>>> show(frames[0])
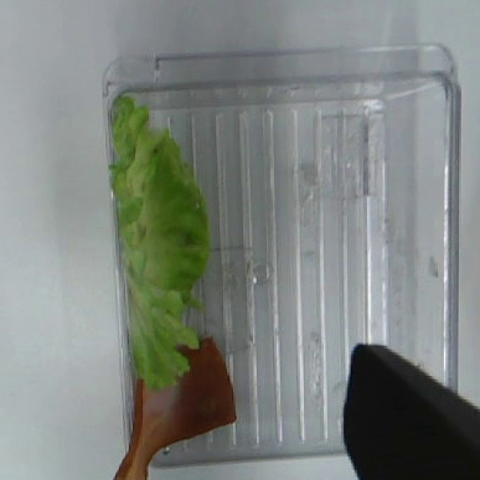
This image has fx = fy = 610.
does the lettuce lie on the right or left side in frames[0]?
left
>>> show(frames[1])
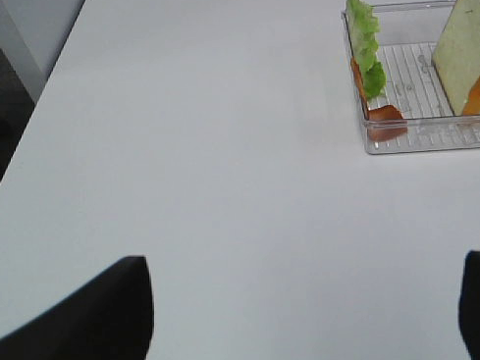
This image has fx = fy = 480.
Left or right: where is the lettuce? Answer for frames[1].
right
